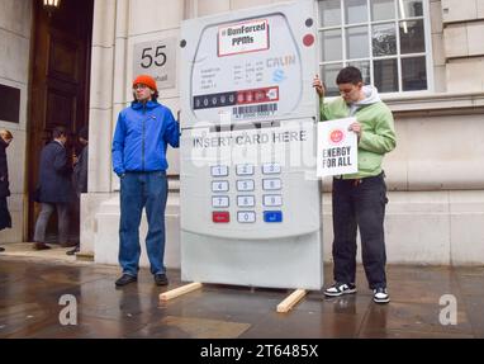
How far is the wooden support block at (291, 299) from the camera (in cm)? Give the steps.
Edges: (278, 313), (305, 289)
Physical size ≈ 28.1 cm
Size in the image = √((305 - 278)² + (313 - 289)²) = 36 px
Focal length ≈ 470 px
Depth = focal length · physical size / size in the image = 470 · 28.1 / 36 = 366.9 cm
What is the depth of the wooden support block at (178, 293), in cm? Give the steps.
Edges: (159, 299), (202, 283)
Physical size ≈ 40.3 cm
Size in the image = √((202 - 159)² + (299 - 283)²) = 46 px
Depth = focal length · physical size / size in the image = 470 · 40.3 / 46 = 411.8 cm
